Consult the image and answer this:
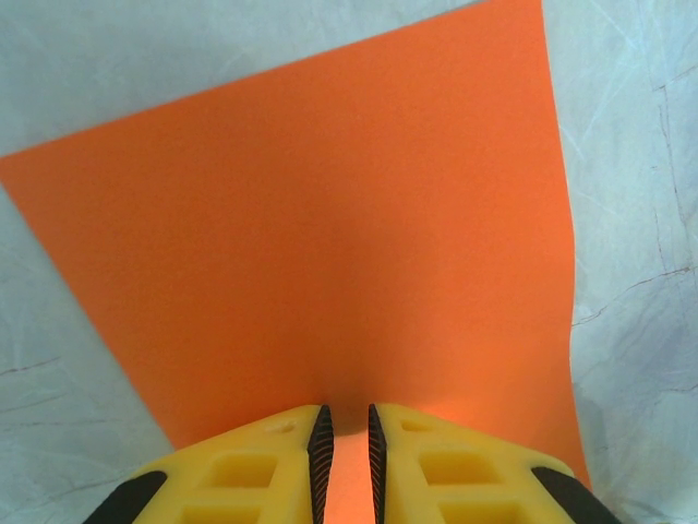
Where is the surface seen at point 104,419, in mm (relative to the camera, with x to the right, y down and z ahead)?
(-42, 27, 74)

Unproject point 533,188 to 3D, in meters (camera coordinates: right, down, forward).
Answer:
(0.043, -0.017, 0.096)

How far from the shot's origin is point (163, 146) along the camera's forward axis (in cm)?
6.5

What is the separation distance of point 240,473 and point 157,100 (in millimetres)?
61

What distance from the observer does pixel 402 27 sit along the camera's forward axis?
0.242 ft

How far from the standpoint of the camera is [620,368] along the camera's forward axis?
0.13m

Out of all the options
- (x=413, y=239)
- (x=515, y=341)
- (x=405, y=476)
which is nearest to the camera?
(x=405, y=476)

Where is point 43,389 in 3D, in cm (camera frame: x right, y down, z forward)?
(-4.9, 2.0, 6.9)

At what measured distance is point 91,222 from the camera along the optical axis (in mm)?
64

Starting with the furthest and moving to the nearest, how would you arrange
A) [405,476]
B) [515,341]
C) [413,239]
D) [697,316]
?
[697,316], [515,341], [413,239], [405,476]

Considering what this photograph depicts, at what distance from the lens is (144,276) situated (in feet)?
0.23

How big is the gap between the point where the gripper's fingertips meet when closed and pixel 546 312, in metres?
0.06

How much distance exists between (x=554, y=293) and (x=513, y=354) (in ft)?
0.06

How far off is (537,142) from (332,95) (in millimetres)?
48

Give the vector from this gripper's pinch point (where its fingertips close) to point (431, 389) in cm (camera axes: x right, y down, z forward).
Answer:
(2.0, -0.5, 0.9)

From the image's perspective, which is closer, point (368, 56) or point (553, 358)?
point (368, 56)

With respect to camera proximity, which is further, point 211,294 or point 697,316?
point 697,316

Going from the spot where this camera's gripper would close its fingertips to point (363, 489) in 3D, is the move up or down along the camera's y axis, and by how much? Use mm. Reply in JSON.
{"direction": "down", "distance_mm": 19}

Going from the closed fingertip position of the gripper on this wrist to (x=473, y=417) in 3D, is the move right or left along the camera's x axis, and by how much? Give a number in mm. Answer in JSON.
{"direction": "right", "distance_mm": 33}

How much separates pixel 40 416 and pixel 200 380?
25 millimetres

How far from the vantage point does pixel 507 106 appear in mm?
87

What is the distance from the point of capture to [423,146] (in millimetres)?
82

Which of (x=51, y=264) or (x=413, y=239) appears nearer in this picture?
(x=51, y=264)

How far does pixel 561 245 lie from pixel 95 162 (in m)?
0.10

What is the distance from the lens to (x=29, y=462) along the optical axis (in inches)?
2.81

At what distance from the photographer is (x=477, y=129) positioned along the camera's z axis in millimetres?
86

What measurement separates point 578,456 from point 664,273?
0.207 ft
